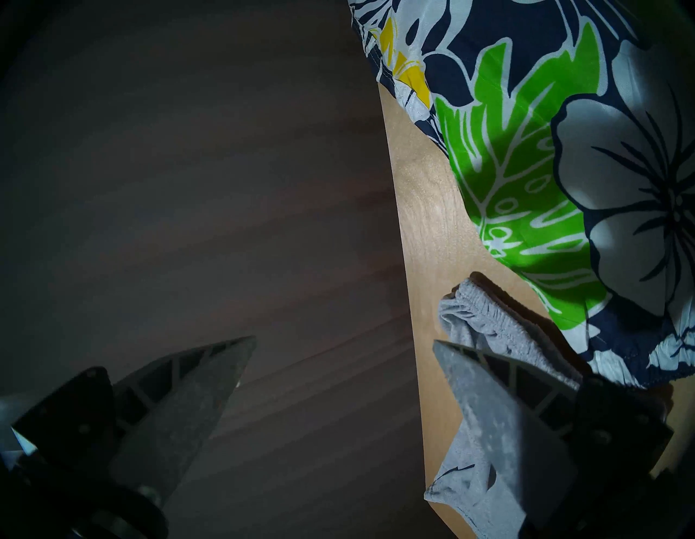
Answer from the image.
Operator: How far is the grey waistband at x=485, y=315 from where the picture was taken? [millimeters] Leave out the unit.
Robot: 187
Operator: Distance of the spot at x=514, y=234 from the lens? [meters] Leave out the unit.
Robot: 0.134
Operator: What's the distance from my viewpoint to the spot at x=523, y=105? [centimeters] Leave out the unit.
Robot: 11.1
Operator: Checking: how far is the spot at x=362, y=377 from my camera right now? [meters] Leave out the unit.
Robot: 1.002
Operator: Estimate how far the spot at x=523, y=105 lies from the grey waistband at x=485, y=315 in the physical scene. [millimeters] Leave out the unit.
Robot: 138
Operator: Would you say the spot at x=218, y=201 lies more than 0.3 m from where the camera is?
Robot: Yes
